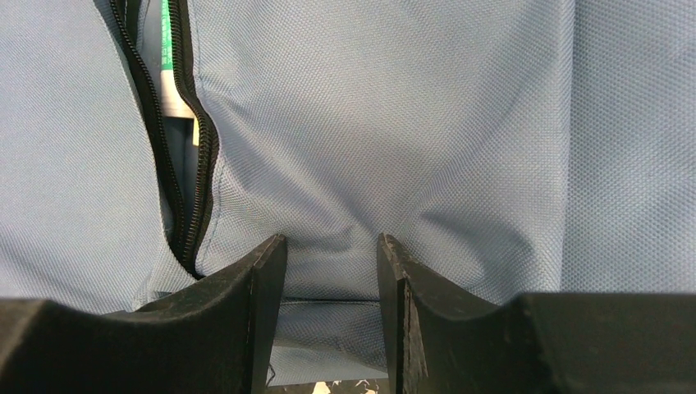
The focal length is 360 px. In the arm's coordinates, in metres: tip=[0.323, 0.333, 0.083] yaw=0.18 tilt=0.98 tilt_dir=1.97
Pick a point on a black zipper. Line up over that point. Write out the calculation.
Black zipper: pixel (202, 172)
Spot straight below the gripper: (332, 242)
Offset right in the image ≈ -0.054 m
Offset up in the image ≈ 0.030 m
Image right, in the arm's axes = (cos(yaw), sin(yaw)) = (cos(0.18), sin(0.18)) = (0.984, 0.179)
Image up, in the arm's axes = (-sin(yaw), cos(yaw)) = (-0.179, 0.984)
Move = offset right × image right + offset up × image up = -0.054 × (0.984, 0.179) + 0.030 × (-0.179, 0.984) = (-0.059, 0.020) m
Target = tip + move = (0.323, 0.333) + (-0.059, 0.020) = (0.264, 0.353) m
Length of the move = √((-0.059)² + 0.020²) = 0.062 m
Lined up to begin with (within 0.02 m)? 0.062 ≥ 0.02, so no
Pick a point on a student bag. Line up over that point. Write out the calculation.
Student bag: pixel (427, 123)
Spot straight below the gripper: (332, 242)
Offset right in the image ≈ 0.041 m
Offset up in the image ≈ 0.046 m
Image right, in the arm's axes = (cos(yaw), sin(yaw)) = (cos(0.18), sin(0.18)) = (0.984, 0.179)
Image up, in the arm's axes = (-sin(yaw), cos(yaw)) = (-0.179, 0.984)
Move = offset right × image right + offset up × image up = 0.041 × (0.984, 0.179) + 0.046 × (-0.179, 0.984) = (0.032, 0.053) m
Target = tip + move = (0.323, 0.333) + (0.032, 0.053) = (0.355, 0.386) m
Length of the move = √(0.032² + 0.053²) = 0.062 m
Lined up to begin with (within 0.02 m)? 0.062 ≥ 0.02, so no
